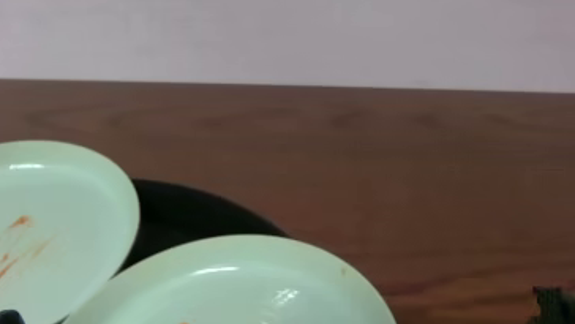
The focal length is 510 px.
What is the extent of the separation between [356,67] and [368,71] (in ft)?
0.05

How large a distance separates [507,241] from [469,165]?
0.10 metres

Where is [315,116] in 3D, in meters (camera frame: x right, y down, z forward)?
(0.029, -0.049, 0.547)

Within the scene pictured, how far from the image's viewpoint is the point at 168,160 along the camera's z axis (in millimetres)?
468

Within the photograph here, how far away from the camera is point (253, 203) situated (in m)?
0.41

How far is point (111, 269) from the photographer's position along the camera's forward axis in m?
0.31

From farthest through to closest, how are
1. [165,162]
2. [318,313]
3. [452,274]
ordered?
[165,162], [452,274], [318,313]

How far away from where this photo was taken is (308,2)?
0.55 m

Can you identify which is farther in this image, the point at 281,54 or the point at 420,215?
the point at 281,54

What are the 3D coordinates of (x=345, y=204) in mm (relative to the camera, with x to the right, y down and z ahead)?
(46, 34, 414)

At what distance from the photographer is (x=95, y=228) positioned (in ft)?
1.14

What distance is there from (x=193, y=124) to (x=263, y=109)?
0.08 meters

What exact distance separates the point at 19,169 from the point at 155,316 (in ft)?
0.59

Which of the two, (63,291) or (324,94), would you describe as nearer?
(63,291)

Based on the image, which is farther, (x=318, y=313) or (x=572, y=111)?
(x=572, y=111)

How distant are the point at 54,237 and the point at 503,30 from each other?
1.600 feet

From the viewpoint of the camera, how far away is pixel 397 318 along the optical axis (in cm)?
31.4

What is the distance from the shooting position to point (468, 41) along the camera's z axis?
0.57 meters

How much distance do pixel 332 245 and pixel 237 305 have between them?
9.9 cm

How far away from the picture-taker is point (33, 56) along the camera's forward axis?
0.61 metres

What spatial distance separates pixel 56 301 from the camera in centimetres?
30.1

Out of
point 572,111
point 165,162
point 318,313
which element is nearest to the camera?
point 318,313

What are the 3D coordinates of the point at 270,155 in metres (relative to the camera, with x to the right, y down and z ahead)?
(-0.016, -0.006, 0.479)
